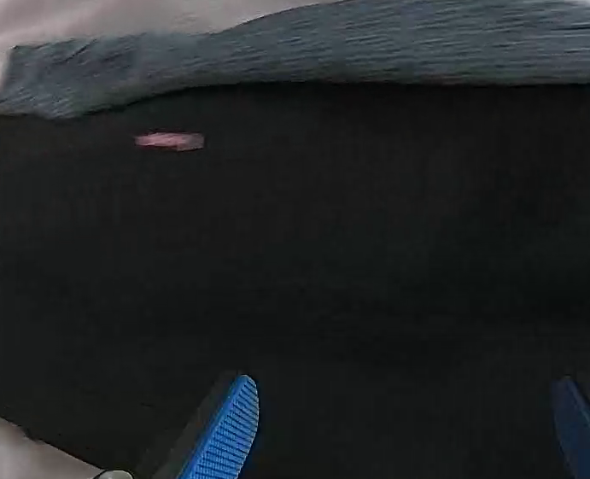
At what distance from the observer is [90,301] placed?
0.209 metres

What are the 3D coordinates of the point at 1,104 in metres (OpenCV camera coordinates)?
(-0.172, -0.074, 0.263)

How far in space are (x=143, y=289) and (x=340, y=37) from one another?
122 millimetres

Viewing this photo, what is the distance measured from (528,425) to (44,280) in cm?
20.4

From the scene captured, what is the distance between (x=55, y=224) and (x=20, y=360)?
63 millimetres

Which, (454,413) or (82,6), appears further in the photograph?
(82,6)

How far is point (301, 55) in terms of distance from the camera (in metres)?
0.194

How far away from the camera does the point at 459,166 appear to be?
0.554 feet

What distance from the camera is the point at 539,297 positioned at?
0.497ft

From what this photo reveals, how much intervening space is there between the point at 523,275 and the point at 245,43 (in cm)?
13.9

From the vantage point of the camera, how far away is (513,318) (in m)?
0.153

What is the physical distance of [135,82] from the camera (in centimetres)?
22.4

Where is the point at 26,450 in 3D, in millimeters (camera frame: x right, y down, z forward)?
(-128, 94, 207)

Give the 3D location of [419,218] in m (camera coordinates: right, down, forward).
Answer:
(0.041, -0.007, 0.170)

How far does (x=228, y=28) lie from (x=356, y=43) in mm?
59

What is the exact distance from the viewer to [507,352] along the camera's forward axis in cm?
15.1

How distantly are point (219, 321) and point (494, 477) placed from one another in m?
0.107

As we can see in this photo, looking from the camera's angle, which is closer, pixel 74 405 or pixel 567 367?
pixel 567 367

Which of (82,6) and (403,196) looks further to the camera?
(82,6)

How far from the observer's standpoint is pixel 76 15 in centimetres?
25.9

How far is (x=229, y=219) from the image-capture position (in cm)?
19.4
